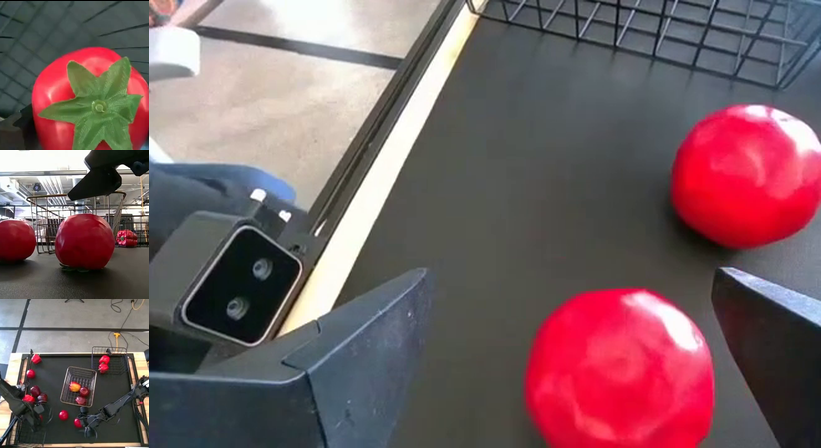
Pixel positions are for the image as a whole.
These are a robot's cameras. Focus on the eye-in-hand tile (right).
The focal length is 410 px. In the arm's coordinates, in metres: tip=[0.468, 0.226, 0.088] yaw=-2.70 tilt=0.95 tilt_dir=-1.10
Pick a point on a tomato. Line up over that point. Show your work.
Tomato: pixel (621, 366)
Spot straight below the gripper: (581, 337)
Error right in the image ≈ 0.012 m
Error up in the image ≈ -0.010 m
Image right, in the arm's axes = (cos(yaw), sin(yaw)) = (cos(-2.70), sin(-2.70)) = (-0.904, -0.427)
Image up, in the arm's axes = (-sin(yaw), cos(yaw)) = (0.427, -0.904)
Move = error right × image right + error up × image up = 0.012 × (-0.904, -0.427) + (-0.010) × (0.427, -0.904) = (-0.015, 0.004) m
Goal = tip + move = (0.468, 0.226) + (-0.015, 0.004) = (0.453, 0.230) m
Distance to move = √((-0.015)² + 0.004²) = 0.016 m
Lined up before moving (within 0.02 m)? 0.016 < 0.02, so yes
